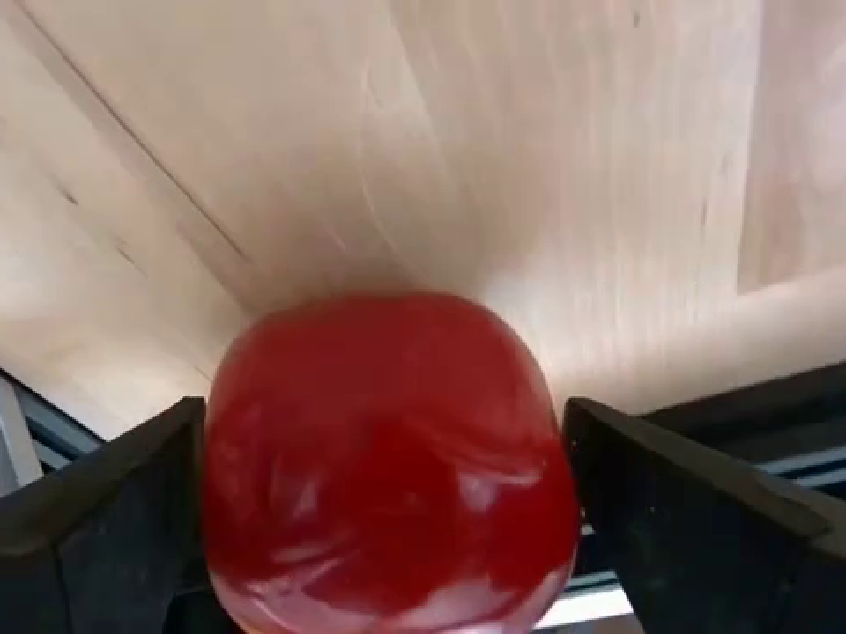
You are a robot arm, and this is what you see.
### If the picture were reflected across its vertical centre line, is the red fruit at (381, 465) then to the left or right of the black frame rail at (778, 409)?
right

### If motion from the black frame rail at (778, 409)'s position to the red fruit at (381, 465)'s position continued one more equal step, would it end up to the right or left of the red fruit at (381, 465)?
left

